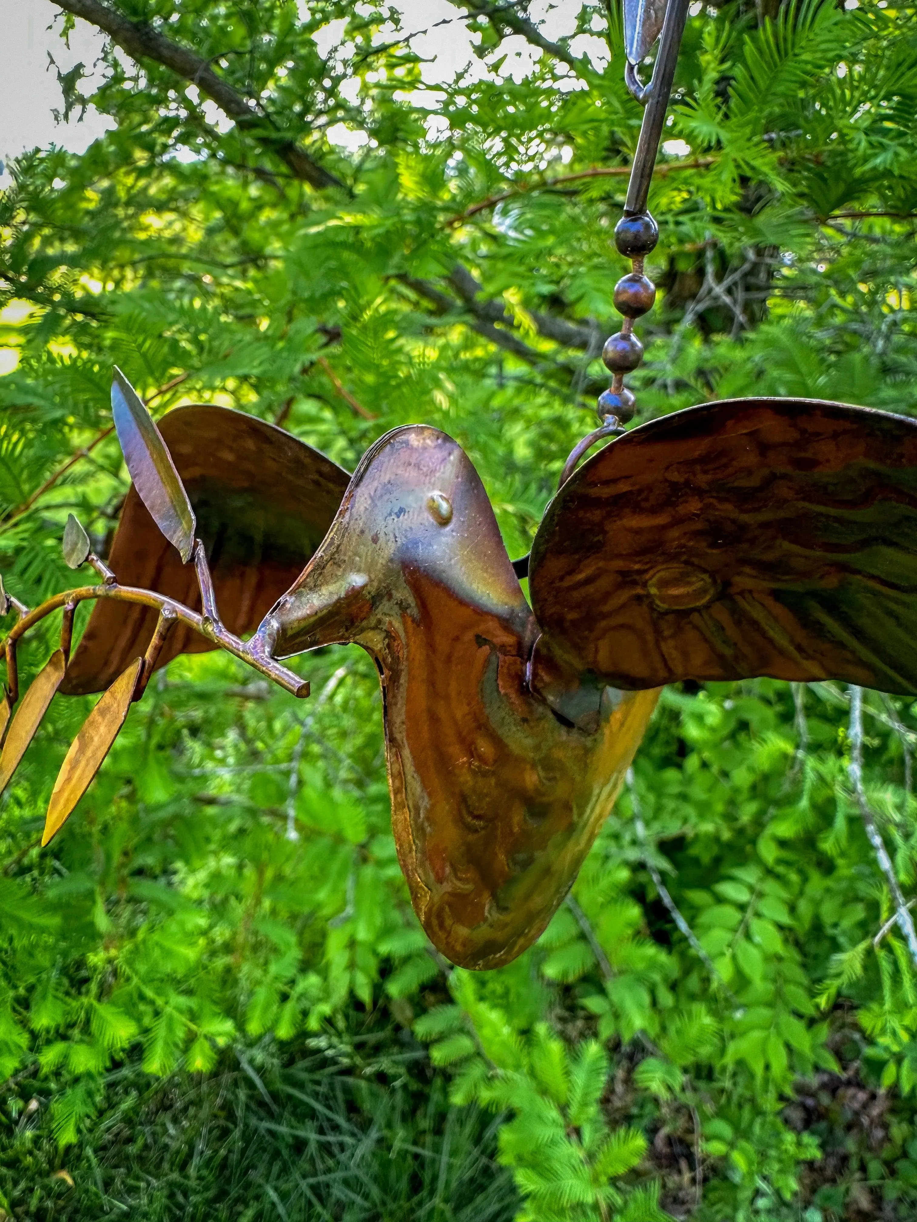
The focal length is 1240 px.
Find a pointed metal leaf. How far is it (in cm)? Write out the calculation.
Location: (153, 466)
Edge pixels: (116, 365), (189, 556)
Size in pixels = sqrt((189 - 116)^2 + (556 - 365)^2) = 204 px
Physical size: about 5.4 cm
Distance = focal length * physical size / size in pixels = 1240 * 5.4 / 204 = 32.8 cm
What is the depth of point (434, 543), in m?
0.332
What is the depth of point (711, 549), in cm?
29.3
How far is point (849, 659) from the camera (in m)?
0.308
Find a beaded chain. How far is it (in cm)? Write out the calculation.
Location: (630, 307)
Edge pixels: (610, 422), (644, 212)
Size in pixels = sqrt((644 - 610)^2 + (422 - 212)^2) = 213 px
Physical size: about 6.7 cm
Distance = focal length * physical size / size in pixels = 1240 * 6.7 / 213 = 39.0 cm
